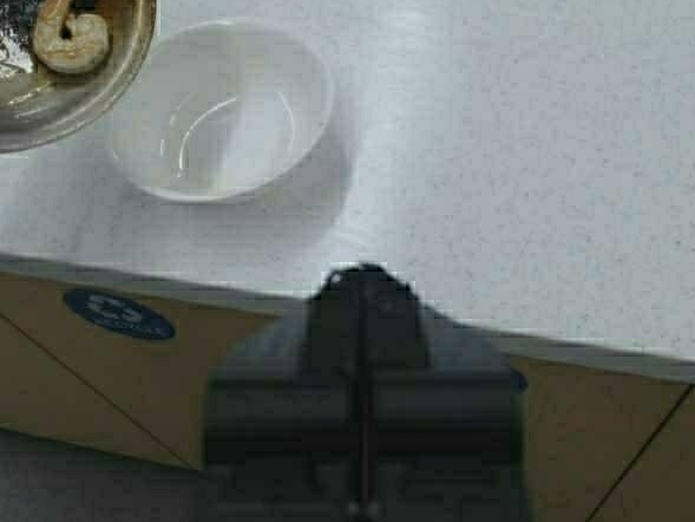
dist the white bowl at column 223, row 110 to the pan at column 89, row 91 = 12.8 cm
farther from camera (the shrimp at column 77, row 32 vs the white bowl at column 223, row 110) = the white bowl
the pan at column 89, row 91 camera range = 37.7 cm
